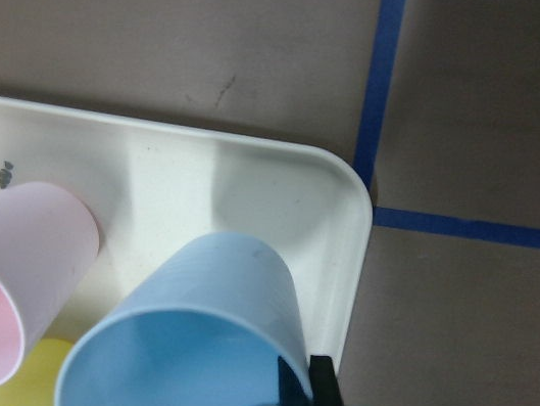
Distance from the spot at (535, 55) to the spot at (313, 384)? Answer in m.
approx 0.162m
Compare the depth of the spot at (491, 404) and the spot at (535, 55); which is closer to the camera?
Closer: the spot at (535, 55)
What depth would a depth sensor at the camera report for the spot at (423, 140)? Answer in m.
That's 0.215m.
